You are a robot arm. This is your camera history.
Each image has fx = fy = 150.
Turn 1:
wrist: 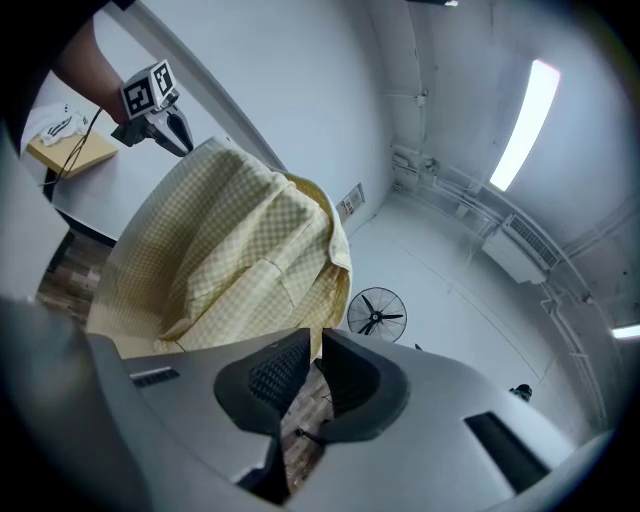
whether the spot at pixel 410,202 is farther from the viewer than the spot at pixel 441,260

Yes.

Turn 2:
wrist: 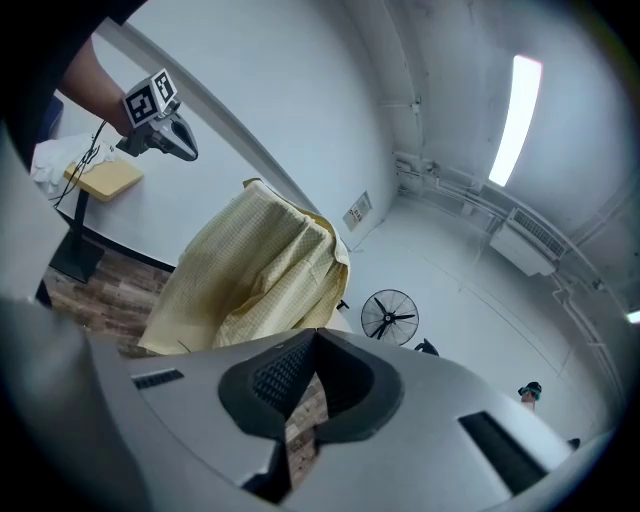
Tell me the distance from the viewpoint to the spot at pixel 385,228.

2.81m.

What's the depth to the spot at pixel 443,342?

1.71m.

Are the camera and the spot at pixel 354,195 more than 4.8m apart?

No.

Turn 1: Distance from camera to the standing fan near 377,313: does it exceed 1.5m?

Yes.

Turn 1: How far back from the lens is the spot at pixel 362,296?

2.14m.

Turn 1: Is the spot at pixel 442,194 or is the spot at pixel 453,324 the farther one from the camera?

The spot at pixel 442,194.

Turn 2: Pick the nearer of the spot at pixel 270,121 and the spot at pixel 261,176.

The spot at pixel 270,121.

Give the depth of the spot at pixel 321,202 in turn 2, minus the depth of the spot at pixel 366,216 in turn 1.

-0.96m.

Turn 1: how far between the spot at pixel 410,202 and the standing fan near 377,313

2.16m.

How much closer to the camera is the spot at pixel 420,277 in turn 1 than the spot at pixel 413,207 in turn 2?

0.49m.

